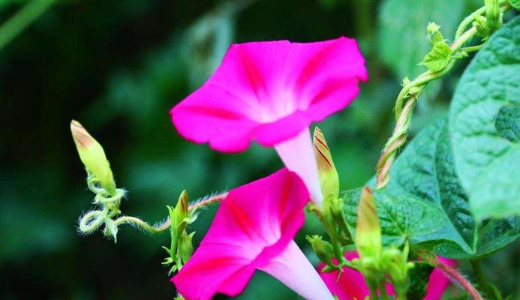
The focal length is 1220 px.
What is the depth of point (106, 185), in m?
0.332
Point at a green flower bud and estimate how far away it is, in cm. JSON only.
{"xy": [326, 166], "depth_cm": 32.9}
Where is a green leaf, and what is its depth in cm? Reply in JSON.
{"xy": [447, 194], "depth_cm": 36.2}
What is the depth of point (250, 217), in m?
0.327
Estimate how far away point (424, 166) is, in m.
0.378
